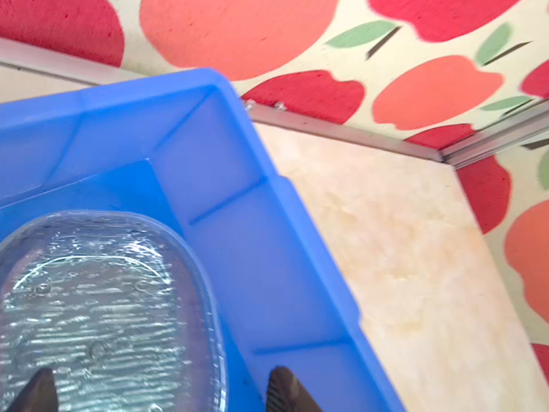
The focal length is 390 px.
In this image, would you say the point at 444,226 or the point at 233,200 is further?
the point at 444,226

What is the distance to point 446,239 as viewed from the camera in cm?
60.3

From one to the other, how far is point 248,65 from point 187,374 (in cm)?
28.1

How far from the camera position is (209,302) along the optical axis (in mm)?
257

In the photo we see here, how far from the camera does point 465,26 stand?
461 mm

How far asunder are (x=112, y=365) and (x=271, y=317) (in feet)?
0.346

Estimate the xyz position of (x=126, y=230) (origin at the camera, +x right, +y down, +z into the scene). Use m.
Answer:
(-0.092, 0.015, 0.231)

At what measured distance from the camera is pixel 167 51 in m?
0.338

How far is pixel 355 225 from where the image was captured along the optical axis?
1.540 ft

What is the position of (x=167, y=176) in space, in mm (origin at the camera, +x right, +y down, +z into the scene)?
(-82, -21, 287)

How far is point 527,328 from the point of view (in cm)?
71.8

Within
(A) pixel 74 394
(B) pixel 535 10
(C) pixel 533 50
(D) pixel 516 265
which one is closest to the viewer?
(A) pixel 74 394

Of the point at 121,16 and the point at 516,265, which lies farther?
the point at 516,265

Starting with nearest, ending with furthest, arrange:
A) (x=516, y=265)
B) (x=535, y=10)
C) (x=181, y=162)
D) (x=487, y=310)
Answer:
(x=181, y=162)
(x=535, y=10)
(x=487, y=310)
(x=516, y=265)

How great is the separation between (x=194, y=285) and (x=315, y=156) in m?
0.251

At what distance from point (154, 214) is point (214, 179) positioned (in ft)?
0.187

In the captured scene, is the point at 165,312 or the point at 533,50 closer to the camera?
the point at 165,312

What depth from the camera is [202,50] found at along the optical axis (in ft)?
1.161

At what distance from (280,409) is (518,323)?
2.096ft

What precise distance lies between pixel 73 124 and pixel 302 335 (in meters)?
0.180

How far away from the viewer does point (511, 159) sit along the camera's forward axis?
0.731 m

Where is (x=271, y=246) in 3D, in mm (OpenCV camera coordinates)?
(-5, 23, 254)

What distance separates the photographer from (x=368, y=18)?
0.397 meters
